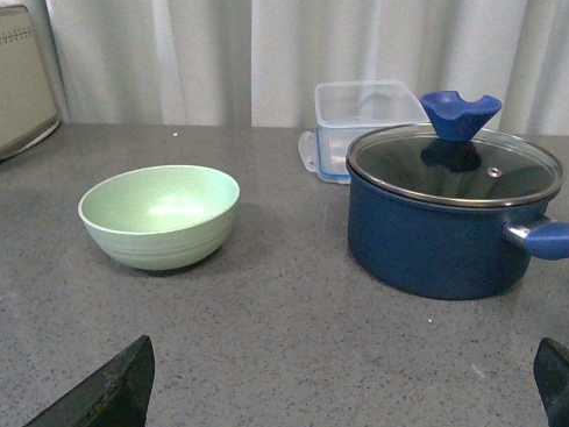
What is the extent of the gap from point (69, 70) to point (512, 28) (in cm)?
65.6

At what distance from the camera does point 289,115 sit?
0.749 m

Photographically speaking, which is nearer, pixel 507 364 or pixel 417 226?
pixel 507 364

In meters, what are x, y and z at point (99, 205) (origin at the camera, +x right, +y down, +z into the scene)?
(-0.160, -0.007, 0.405)

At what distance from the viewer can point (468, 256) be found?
12.77 inches

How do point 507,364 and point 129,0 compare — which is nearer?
point 507,364

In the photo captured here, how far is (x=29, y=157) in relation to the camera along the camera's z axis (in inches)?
25.82

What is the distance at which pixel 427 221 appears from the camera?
318mm

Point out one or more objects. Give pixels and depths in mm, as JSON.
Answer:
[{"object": "green bowl", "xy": [158, 215], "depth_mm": 451}, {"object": "dark navy pot", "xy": [455, 222], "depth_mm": 312}]

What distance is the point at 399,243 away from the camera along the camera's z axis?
0.340 metres

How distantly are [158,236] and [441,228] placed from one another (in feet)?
0.664

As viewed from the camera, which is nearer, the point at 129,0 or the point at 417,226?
the point at 417,226

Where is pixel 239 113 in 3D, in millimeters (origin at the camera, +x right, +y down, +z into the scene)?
(-74, -163, 774)

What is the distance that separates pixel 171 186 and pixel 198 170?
1.23 inches

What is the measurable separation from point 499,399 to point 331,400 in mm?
100

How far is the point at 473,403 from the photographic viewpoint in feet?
0.855

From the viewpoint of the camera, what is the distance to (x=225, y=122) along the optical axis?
2.531ft

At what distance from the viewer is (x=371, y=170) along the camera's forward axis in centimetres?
35.1
